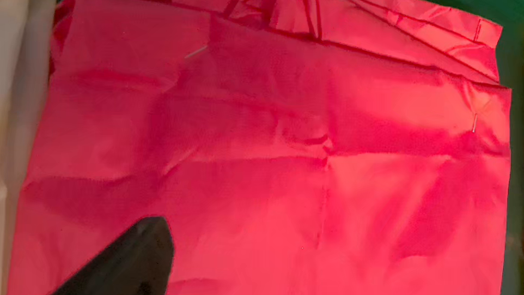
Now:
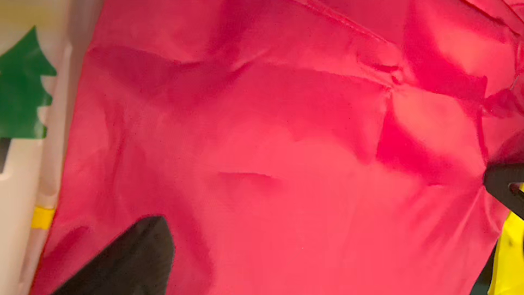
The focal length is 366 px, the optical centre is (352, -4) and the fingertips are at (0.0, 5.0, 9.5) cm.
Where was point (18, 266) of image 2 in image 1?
out of view
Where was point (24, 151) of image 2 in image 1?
out of view
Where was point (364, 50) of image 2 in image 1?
[291, 128]
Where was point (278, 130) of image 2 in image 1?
[214, 227]
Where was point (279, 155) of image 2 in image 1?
[217, 253]
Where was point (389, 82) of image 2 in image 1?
[322, 153]
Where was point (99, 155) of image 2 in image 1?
[39, 290]
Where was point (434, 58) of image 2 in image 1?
[368, 118]
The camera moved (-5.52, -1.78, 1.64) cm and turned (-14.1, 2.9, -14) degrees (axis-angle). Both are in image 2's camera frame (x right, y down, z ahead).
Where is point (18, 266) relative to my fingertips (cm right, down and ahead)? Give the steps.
Match in image 1: out of view, so can't triangulate
Depth by eye: about 12.4 cm
Right of the camera: about -11.4 cm
Down from the camera: about 8.6 cm
Offset = (right, down, depth) - fingertips = (-11.4, 8.6, 12.4) - (0.0, 5.0, 9.5) = (-11.4, 3.6, 2.9) cm
Between the fingers? no
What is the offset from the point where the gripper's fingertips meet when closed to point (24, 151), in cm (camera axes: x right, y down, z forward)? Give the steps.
Match in image 1: out of view, so can't triangulate
Depth by eye: about 11.6 cm
Right of the camera: about -10.5 cm
Down from the camera: about 4.6 cm
Offset = (right, down, depth) - fingertips = (-10.5, 4.6, 11.6) - (0.0, 5.0, 9.5) = (-10.5, -0.4, 2.1) cm
Between the fingers? no
